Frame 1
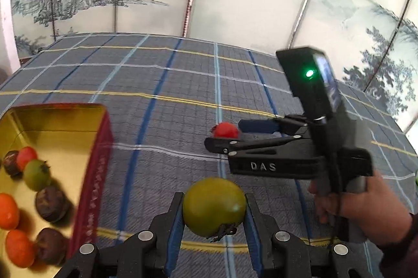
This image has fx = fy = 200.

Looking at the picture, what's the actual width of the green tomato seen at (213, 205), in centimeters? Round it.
3
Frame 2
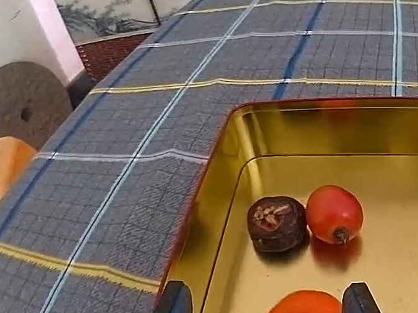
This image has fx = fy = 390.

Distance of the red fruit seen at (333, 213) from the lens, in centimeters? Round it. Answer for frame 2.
20
